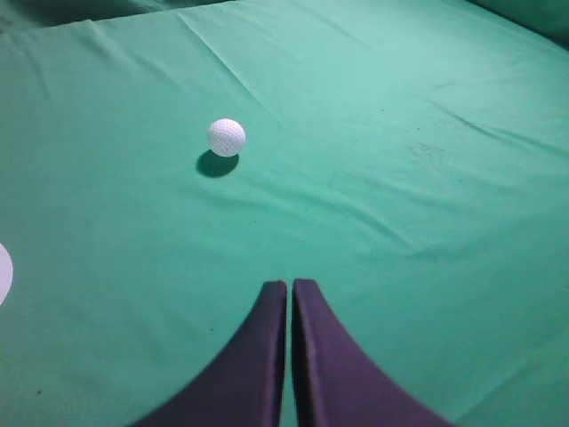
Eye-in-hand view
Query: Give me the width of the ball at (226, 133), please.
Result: 37 mm
